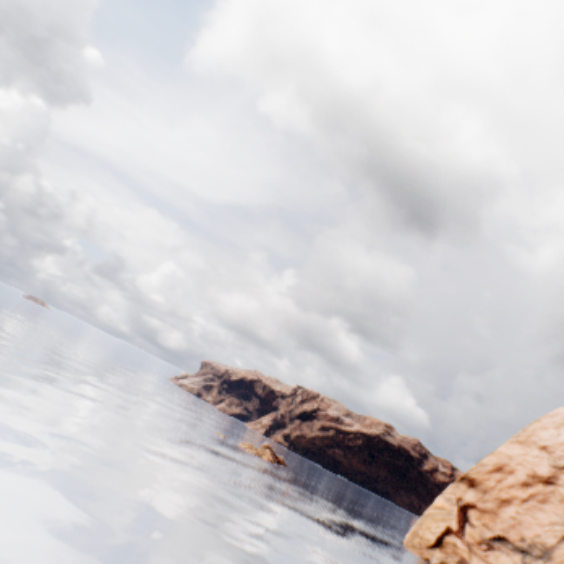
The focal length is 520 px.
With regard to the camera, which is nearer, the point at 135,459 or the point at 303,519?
the point at 135,459

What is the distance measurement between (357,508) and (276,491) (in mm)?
24981

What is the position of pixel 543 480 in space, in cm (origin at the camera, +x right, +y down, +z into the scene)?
(3488, 2672, 6541)

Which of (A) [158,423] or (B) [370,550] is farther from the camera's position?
(A) [158,423]

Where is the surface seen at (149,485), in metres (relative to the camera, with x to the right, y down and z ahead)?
(-8.53, 13.47, 33.49)

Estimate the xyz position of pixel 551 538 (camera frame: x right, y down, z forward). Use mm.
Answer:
(32666, 31320, 58908)

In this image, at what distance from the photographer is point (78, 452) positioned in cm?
3324

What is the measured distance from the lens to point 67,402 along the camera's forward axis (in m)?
48.4

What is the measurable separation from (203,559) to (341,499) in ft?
177

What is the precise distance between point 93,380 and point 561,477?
215 feet

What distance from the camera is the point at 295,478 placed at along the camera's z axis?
72931 mm

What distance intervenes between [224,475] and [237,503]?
30.8 feet

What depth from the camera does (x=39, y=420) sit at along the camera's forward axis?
36804 mm

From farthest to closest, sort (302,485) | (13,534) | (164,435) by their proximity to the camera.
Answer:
1. (302,485)
2. (164,435)
3. (13,534)

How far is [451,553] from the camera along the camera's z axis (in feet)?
185

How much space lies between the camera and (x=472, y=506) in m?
65.0

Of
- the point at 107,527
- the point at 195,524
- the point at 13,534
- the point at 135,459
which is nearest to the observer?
the point at 13,534

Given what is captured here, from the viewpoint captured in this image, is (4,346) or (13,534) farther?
(4,346)

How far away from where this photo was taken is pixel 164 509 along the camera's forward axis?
97.2ft

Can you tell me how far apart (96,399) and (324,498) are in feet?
104

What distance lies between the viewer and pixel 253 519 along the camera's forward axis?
123 ft

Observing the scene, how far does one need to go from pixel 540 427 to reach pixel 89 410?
60.5 m

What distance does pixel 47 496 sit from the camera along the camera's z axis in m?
23.6
